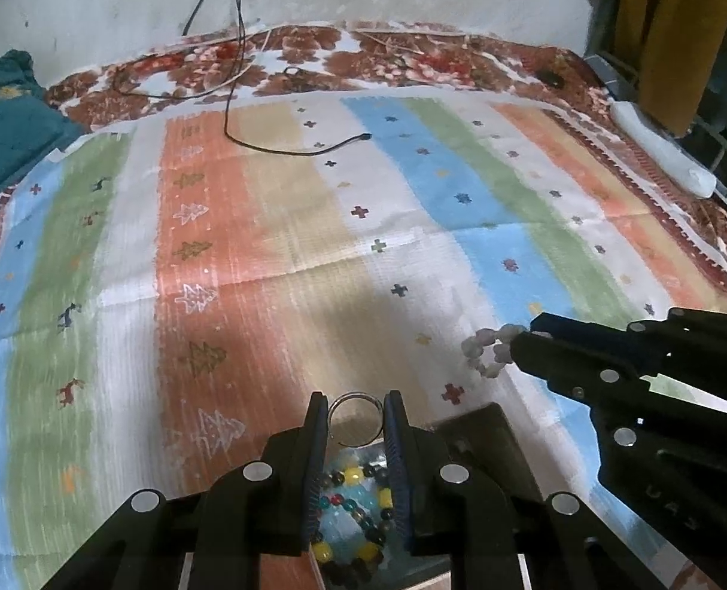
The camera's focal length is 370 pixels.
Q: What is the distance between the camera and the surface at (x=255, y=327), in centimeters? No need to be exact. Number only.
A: 31
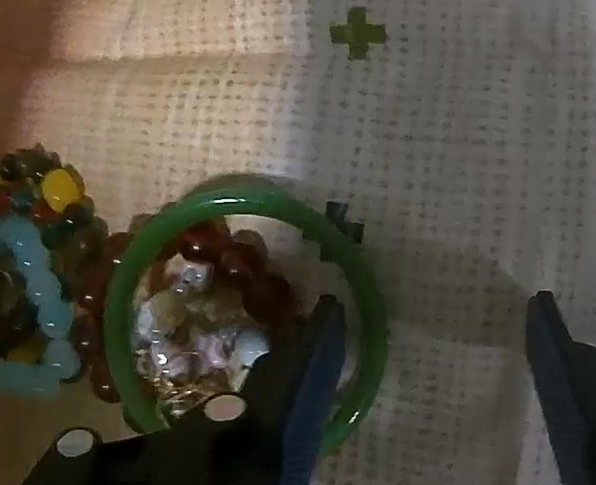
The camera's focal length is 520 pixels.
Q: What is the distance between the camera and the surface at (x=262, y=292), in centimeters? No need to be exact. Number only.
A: 14
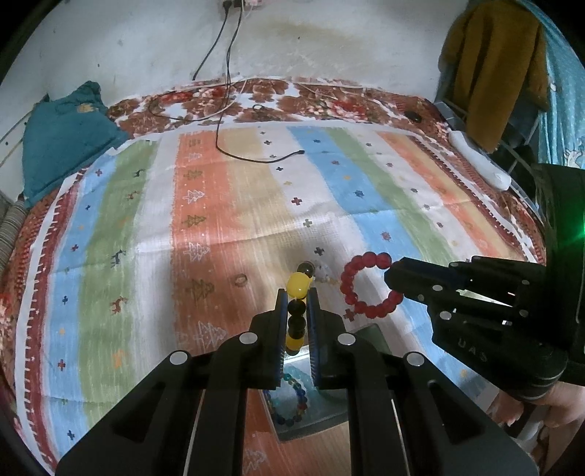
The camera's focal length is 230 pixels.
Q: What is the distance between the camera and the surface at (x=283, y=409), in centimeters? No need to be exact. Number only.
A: 21
